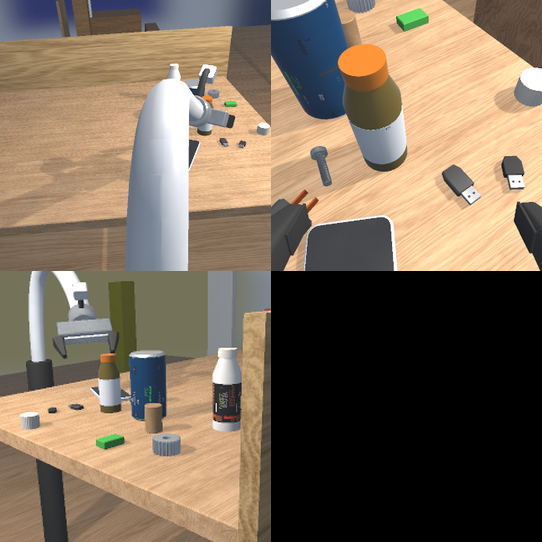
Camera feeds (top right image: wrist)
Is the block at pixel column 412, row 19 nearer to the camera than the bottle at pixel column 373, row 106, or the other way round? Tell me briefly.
The nearer one is the bottle.
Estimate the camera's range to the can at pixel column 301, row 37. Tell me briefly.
Its depth is about 205 millimeters.
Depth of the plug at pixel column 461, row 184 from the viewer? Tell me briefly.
229 millimeters, roughly.
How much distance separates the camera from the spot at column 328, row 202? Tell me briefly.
Its depth is about 238 millimeters.
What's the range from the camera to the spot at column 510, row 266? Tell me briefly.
Around 199 millimeters.
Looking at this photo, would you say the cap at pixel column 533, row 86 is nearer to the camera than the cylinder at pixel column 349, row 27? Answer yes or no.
Yes
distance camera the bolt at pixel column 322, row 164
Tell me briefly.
Roughly 247 millimeters.
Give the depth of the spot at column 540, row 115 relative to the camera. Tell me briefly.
275 millimeters from the camera.
